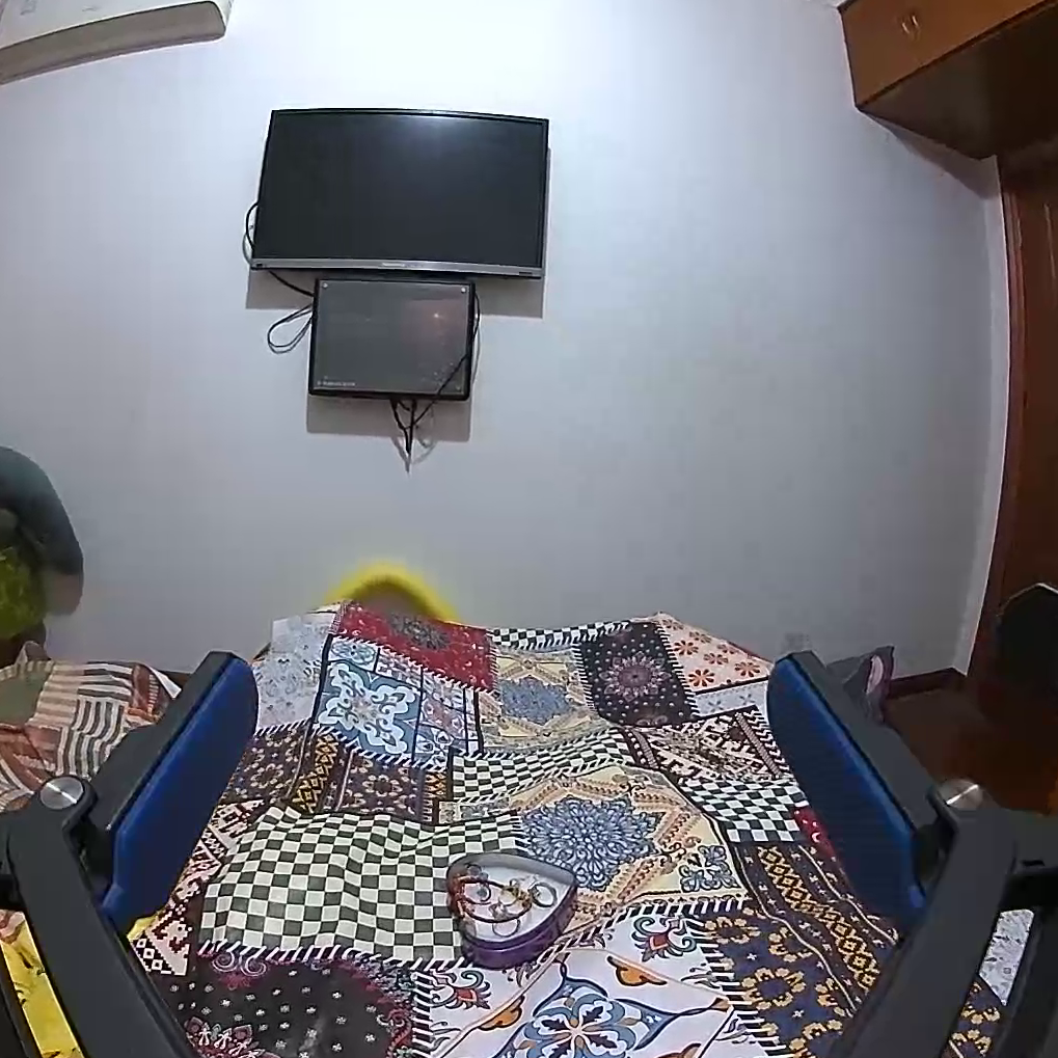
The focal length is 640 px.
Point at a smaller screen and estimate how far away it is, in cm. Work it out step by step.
Position in the image: (392, 340)
Endpoints: (310, 335), (476, 343)
Apparent size = √((476 - 310)² + (343 - 335)²) = 166 px
Real size ≈ 40.5 cm
Distance = focal length · real size / apparent size = 640 · 40.5 / 166 = 156.1 cm
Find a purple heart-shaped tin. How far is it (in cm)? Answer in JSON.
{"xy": [512, 920], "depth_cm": 38.8}
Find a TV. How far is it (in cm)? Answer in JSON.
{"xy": [400, 194], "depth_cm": 145.1}
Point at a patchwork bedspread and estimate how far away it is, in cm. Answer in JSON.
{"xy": [595, 809], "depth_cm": 54.6}
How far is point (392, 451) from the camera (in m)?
1.600
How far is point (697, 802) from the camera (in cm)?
54.8
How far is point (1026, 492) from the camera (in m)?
1.666
